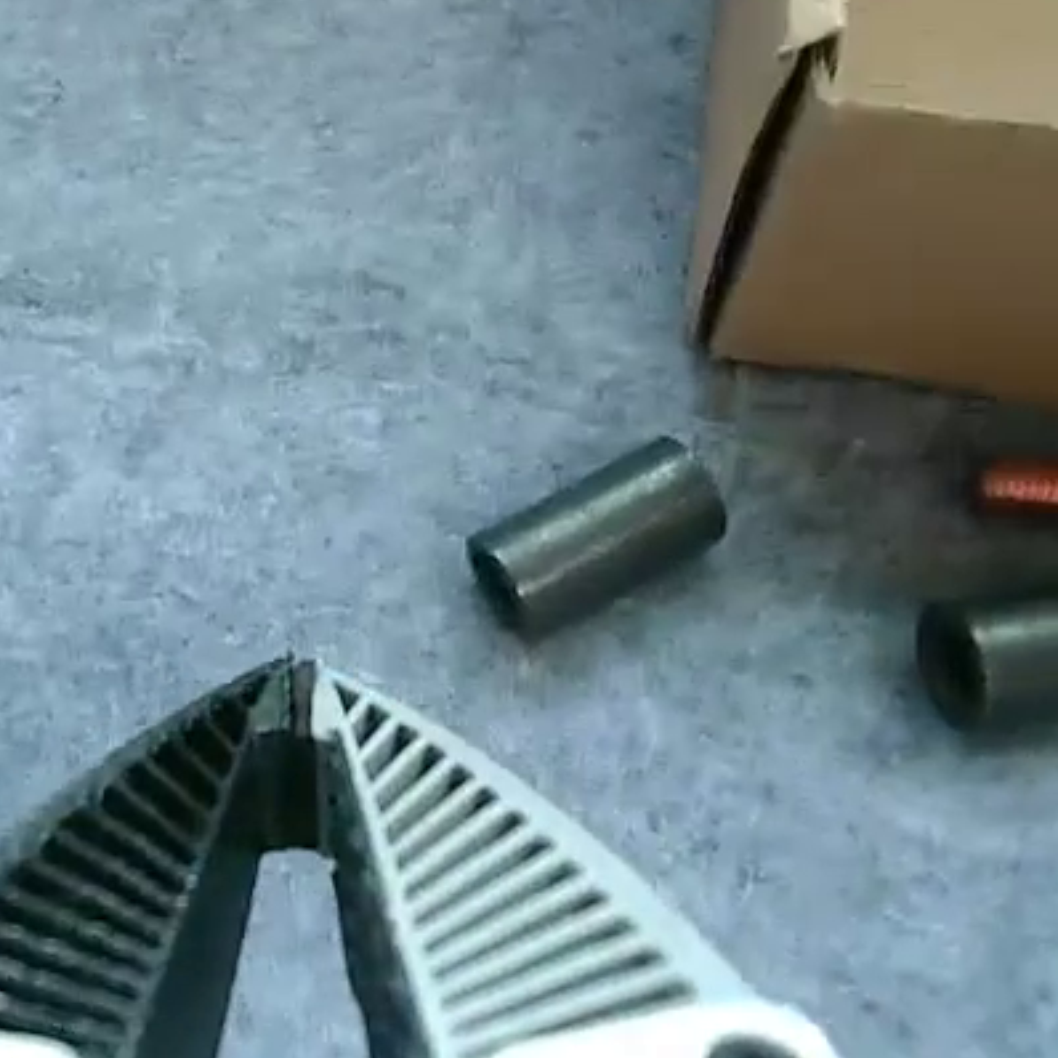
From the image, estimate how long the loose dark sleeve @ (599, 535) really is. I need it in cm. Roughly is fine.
about 4 cm
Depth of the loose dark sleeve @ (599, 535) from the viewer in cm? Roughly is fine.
about 17 cm
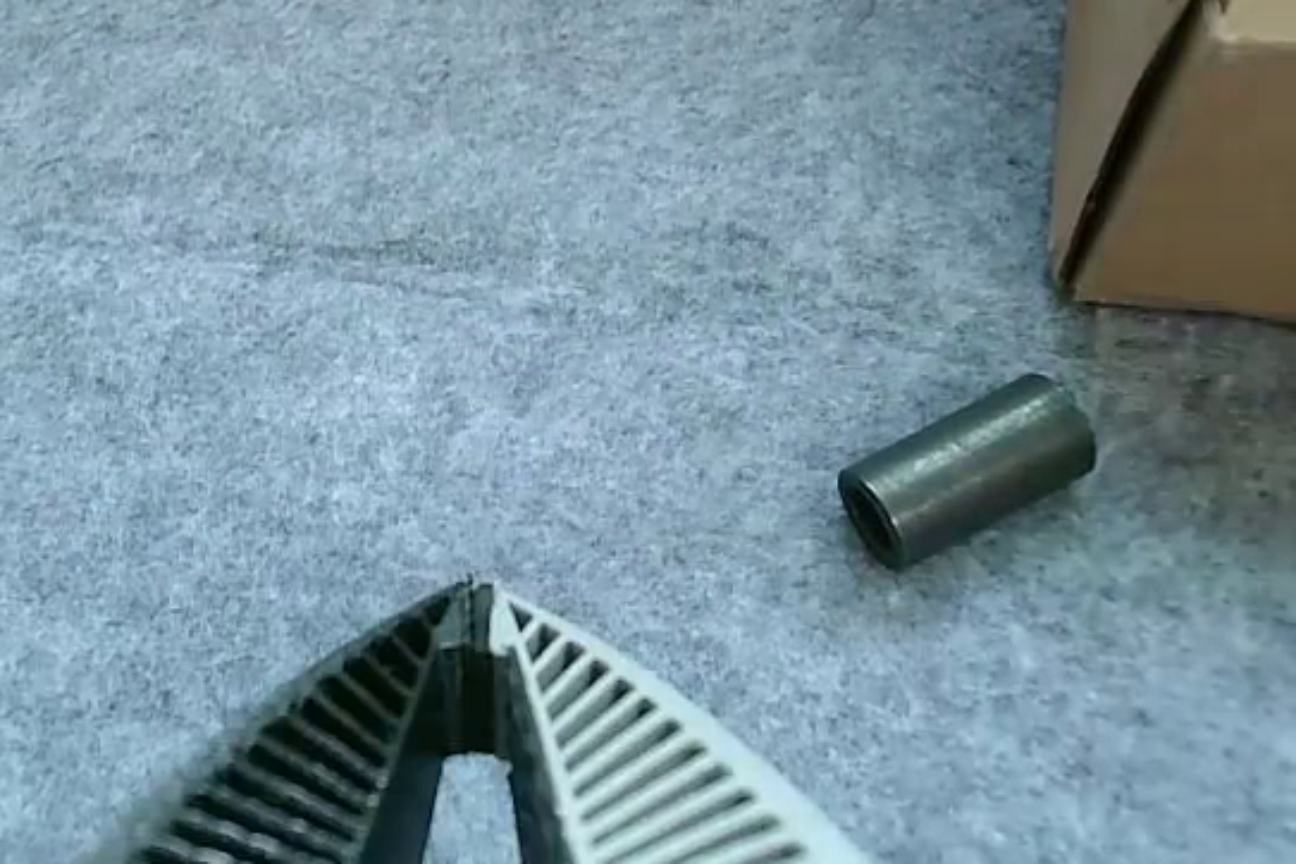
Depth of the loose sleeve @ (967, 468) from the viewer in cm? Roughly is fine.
about 16 cm
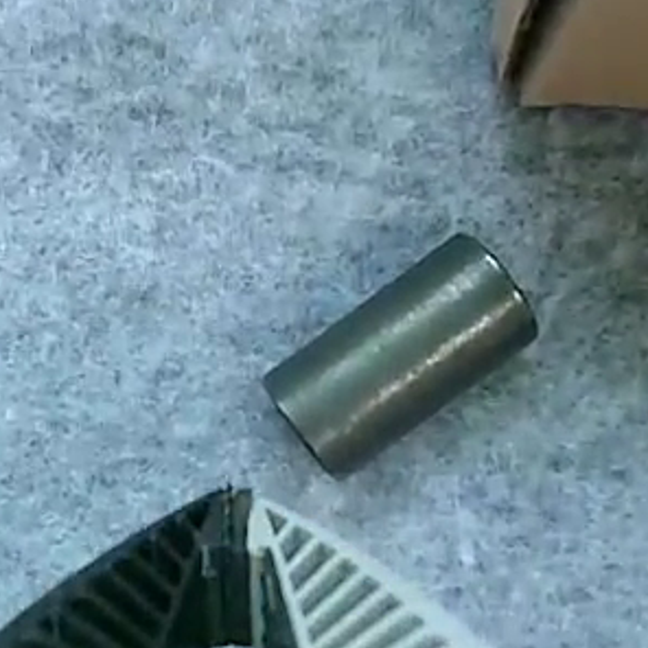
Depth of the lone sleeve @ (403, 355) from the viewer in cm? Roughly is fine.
about 12 cm
